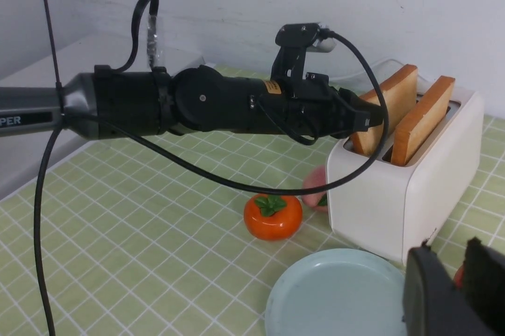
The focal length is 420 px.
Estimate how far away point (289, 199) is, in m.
0.639
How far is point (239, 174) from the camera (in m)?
0.807
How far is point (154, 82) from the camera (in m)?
0.390
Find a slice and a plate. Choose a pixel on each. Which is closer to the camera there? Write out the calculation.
Slice: pixel (414, 129), depth ≈ 45.1 cm
Plate: pixel (338, 290), depth ≈ 55.8 cm
Depths: 45.1 < 55.8
Closer: slice
